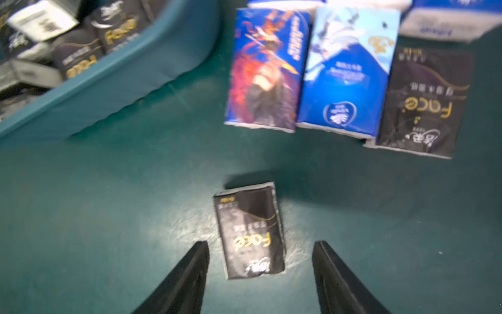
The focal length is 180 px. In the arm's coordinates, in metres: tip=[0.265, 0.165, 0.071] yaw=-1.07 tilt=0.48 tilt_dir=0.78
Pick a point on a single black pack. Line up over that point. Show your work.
Single black pack: at (251, 231)
Where the gripper would land: (260, 226)
Offset right in the picture ≈ -0.008 m
Offset up in the picture ≈ -0.004 m
Picture right, in the arm's axes = (cos(yaw), sin(yaw)) = (cos(-1.07), sin(-1.07)) = (0.480, -0.877)
Picture up, in the arm's axes = (-sin(yaw), cos(yaw)) = (0.877, 0.480)
Move = offset right * picture right + offset up * picture up = -0.008 * (0.480, -0.877) + (-0.004) * (0.877, 0.480) = (-0.007, 0.005) m
Goal = tip + move = (0.265, 0.165) + (-0.007, 0.005) = (0.258, 0.170) m
Distance to move = sqrt((-0.007)^2 + 0.005^2) = 0.009 m
Lined up before the move (within 0.02 m)? 0.009 < 0.02, so yes
